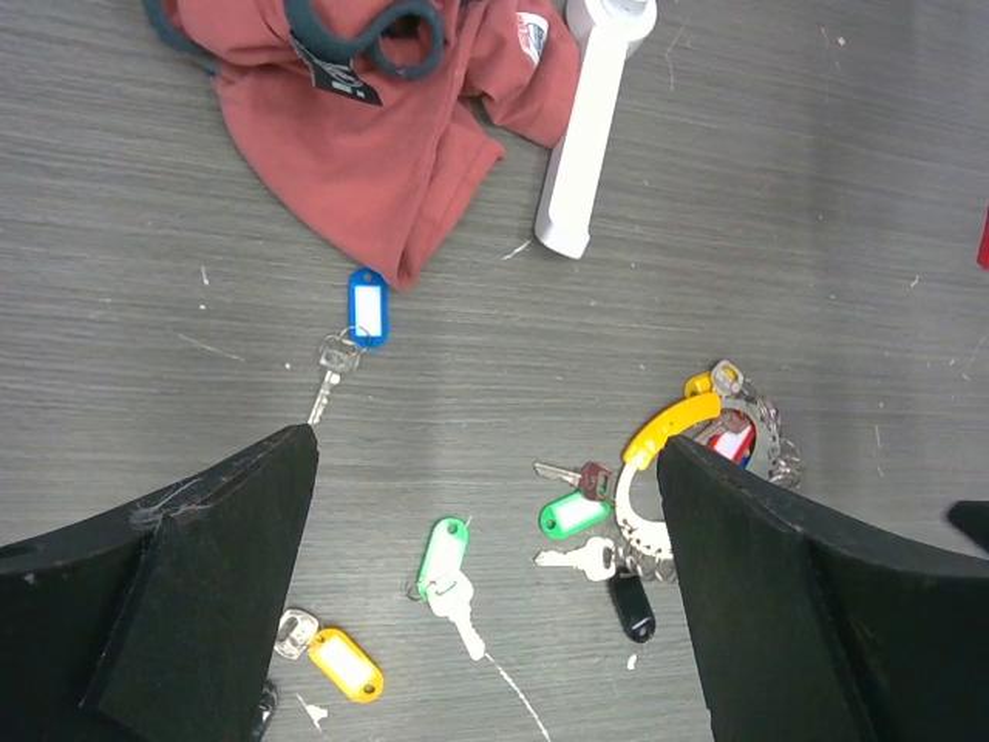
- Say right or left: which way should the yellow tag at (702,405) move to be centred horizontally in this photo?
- Left.
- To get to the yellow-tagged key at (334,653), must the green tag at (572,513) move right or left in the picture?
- Left.
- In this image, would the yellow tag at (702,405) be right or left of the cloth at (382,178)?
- Right.
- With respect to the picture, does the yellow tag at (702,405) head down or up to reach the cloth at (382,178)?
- Up.
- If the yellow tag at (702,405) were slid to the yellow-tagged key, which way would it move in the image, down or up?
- Down.
